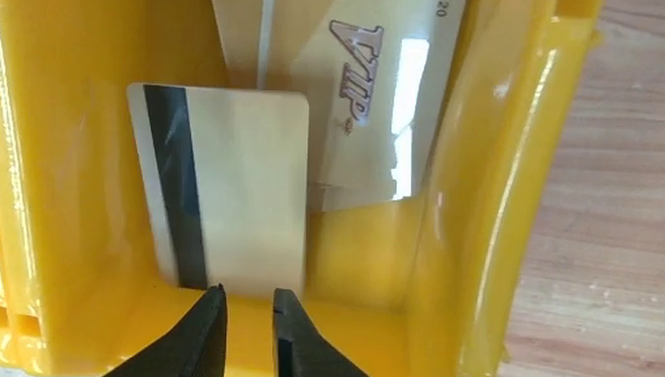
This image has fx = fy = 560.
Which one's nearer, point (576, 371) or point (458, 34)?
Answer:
Point (458, 34) is in front.
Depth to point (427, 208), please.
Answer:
0.190 meters, roughly.
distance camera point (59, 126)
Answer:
Looks like 0.128 meters.
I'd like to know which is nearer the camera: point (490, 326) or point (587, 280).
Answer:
Pretty sure it's point (490, 326).
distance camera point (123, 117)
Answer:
I'd say 0.159 meters.
